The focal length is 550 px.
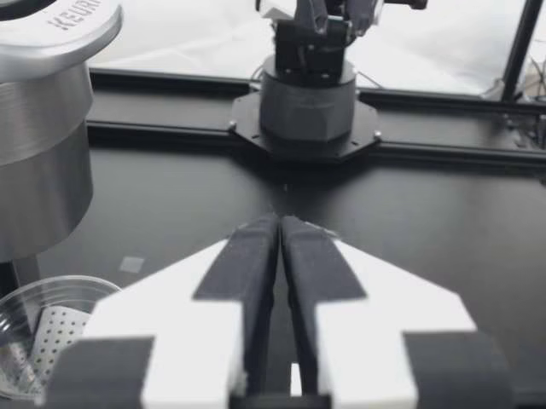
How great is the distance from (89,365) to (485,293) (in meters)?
0.496

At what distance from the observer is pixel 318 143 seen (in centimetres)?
65.8

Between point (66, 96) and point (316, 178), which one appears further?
point (316, 178)

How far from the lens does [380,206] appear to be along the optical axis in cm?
60.1

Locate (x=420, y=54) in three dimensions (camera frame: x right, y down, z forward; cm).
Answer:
(21.8, -24.7, 91.0)

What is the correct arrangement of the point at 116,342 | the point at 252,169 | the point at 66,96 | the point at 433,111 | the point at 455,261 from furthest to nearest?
1. the point at 433,111
2. the point at 252,169
3. the point at 455,261
4. the point at 66,96
5. the point at 116,342

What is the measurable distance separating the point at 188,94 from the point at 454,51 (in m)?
0.430

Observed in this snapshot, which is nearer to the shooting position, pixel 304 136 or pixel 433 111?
pixel 304 136

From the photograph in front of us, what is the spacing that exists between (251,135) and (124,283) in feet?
0.845

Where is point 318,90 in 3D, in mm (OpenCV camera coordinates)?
(33, -128, 628)

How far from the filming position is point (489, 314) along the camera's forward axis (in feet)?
1.594

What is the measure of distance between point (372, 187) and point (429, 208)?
0.226 ft

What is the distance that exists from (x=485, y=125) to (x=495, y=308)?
36.0 cm

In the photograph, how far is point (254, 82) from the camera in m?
0.813

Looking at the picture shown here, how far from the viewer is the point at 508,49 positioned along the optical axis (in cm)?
82.4

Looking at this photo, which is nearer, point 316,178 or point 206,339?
point 206,339

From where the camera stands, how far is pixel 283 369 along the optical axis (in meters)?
0.428

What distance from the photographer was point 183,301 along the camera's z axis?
71 millimetres

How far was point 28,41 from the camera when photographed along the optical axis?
7.29 inches

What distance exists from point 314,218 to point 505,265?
0.644 feet

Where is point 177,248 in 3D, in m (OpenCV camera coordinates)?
(-0.109, 0.046, 0.526)

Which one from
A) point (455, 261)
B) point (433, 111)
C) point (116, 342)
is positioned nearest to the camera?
point (116, 342)

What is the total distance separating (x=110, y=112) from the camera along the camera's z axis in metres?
0.728
